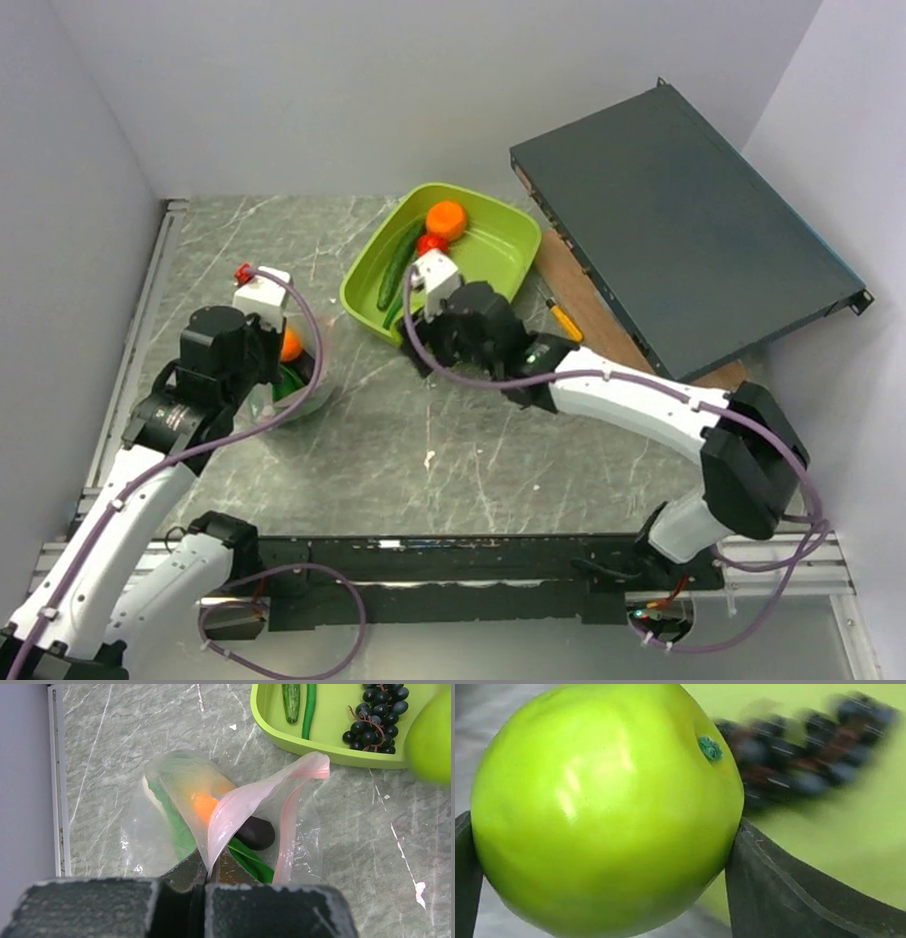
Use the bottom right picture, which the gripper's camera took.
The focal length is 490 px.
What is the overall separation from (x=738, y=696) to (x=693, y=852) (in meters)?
0.239

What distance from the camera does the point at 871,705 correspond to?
12.98 inches

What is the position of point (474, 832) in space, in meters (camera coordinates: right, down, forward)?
(-0.055, 0.006, 0.125)

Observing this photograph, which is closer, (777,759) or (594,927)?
(594,927)

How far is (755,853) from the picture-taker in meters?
0.117

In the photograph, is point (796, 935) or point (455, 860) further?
point (455, 860)

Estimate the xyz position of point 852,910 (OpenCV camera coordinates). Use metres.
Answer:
(0.027, 0.016, 0.082)

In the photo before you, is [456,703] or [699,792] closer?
[699,792]

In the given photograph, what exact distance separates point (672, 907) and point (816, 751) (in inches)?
8.28

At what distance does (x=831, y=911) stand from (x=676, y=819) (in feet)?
0.145

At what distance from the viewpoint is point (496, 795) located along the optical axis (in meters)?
0.118

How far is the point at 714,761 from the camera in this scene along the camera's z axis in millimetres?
132

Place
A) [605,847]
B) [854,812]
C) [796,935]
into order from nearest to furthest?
[796,935], [605,847], [854,812]

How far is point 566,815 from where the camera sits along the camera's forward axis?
11.0 centimetres

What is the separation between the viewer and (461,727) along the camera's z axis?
312mm

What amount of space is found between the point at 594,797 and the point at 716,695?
24.4cm

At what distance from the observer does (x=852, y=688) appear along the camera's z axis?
0.352 m

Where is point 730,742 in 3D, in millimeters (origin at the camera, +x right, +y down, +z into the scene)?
(29, -42, 296)

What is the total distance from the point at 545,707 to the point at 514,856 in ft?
0.130

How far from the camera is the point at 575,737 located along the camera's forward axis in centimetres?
11.4

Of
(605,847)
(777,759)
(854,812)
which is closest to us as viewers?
(605,847)

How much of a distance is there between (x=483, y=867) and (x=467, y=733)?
8.54 inches

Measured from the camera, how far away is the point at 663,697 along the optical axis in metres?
0.127
